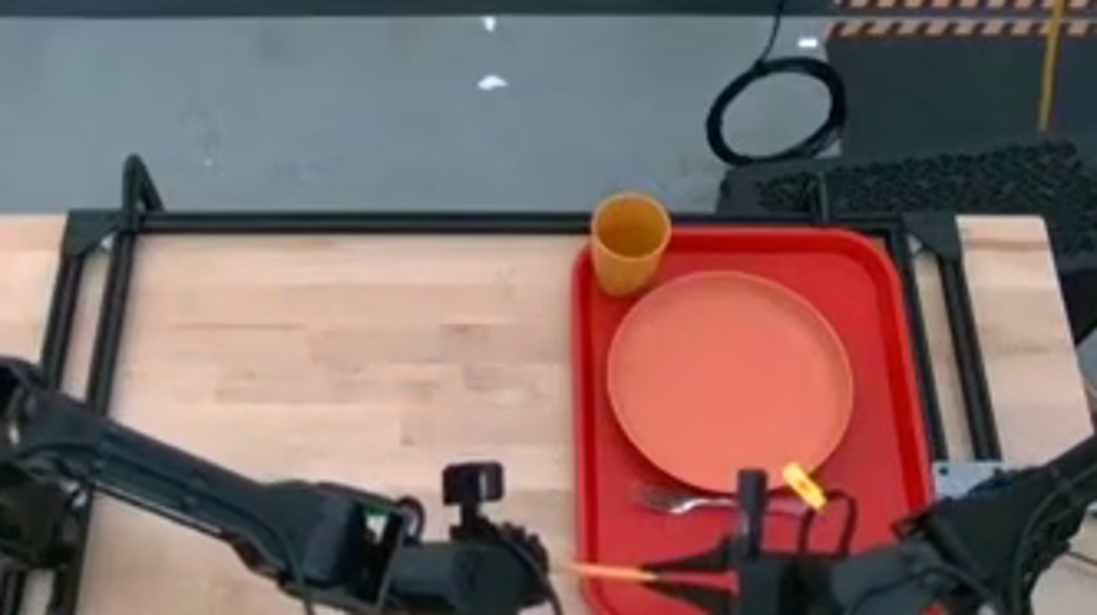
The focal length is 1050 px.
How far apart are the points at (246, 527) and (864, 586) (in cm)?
42.1
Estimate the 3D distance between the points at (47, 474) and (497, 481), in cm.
33.6
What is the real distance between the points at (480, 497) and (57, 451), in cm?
32.3
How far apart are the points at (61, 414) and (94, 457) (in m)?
0.033
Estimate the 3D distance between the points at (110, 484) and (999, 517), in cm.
61.9
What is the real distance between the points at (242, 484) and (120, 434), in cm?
8.4
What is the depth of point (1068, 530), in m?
0.885
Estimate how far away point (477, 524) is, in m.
0.849
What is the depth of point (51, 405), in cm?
65.9
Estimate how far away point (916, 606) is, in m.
0.713
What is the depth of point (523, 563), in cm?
77.9
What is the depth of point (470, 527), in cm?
84.6
